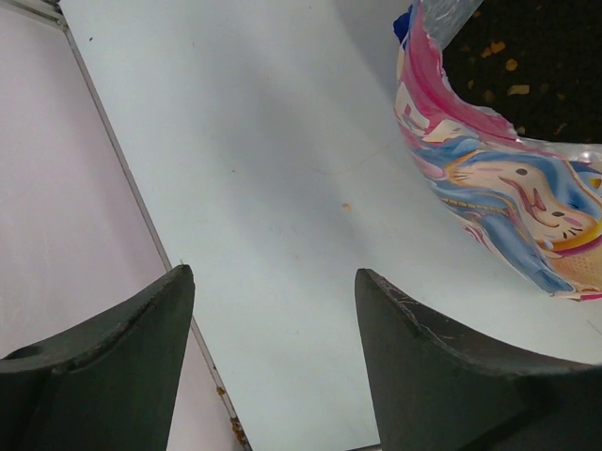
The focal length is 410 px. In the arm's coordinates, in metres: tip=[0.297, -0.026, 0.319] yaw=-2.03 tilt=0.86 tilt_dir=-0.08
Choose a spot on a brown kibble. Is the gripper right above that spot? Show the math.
Brown kibble: at (518, 89)
Where the gripper would land: (387, 216)
Error right in the image ≈ 0.107 m
Error up in the image ≈ 0.106 m
Image right, in the arm's axes = (cos(yaw), sin(yaw)) = (cos(-2.03), sin(-2.03)) = (-0.443, -0.896)
Image up, in the arm's axes = (-sin(yaw), cos(yaw)) = (0.896, -0.443)
Move = error right × image right + error up × image up = 0.107 × (-0.443, -0.896) + 0.106 × (0.896, -0.443) = (0.048, -0.143) m
New position = tip + move = (0.297, -0.026) + (0.048, -0.143) = (0.345, -0.169) m
Distance to move = √(0.048² + (-0.143)²) = 0.151 m
Lined up (within 0.02 m)? 0.151 ≥ 0.02, so no
